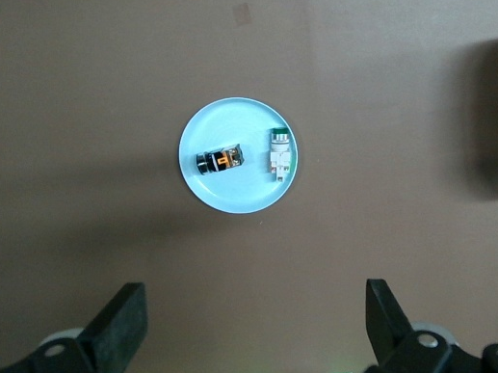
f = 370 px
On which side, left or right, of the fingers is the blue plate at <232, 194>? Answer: Left
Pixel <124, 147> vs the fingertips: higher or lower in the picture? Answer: Higher
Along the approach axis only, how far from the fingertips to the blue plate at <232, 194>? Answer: 17.3 inches
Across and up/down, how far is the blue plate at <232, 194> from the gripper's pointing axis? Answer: 2.8 inches left and 2.1 inches down
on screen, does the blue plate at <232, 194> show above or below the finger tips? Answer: Above
